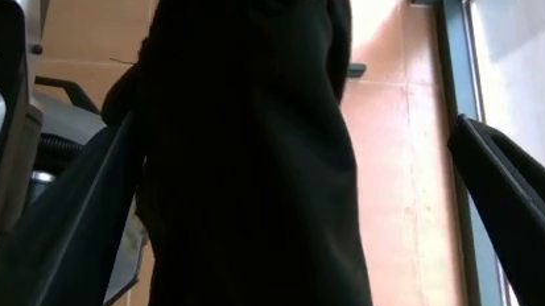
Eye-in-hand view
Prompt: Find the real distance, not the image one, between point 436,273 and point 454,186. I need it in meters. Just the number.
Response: 0.26

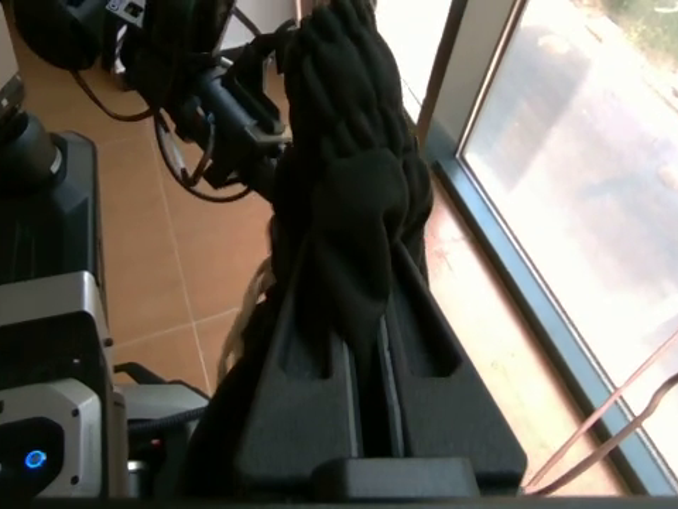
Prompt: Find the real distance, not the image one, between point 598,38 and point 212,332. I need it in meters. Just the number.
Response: 1.21

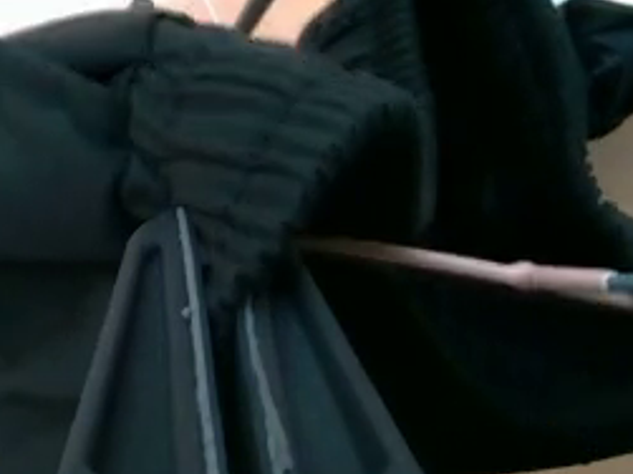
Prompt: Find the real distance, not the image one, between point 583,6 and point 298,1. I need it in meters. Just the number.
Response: 0.44

